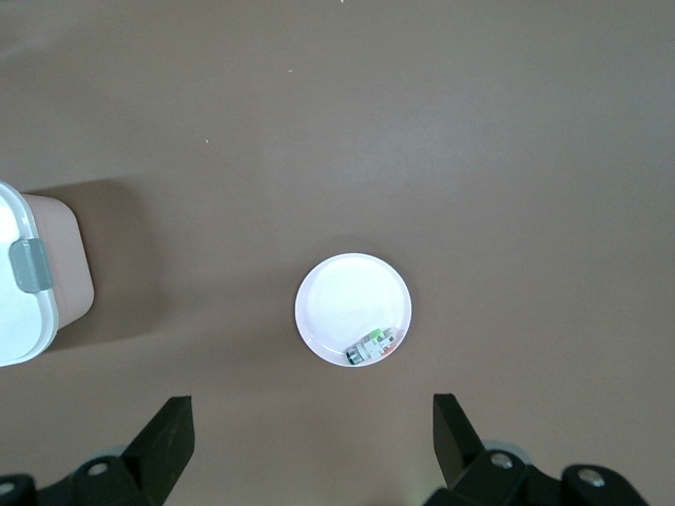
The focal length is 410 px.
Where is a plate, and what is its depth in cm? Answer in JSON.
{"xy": [352, 295], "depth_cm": 66.0}
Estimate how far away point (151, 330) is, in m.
0.67
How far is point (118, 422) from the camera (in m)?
0.69
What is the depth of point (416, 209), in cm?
64.6
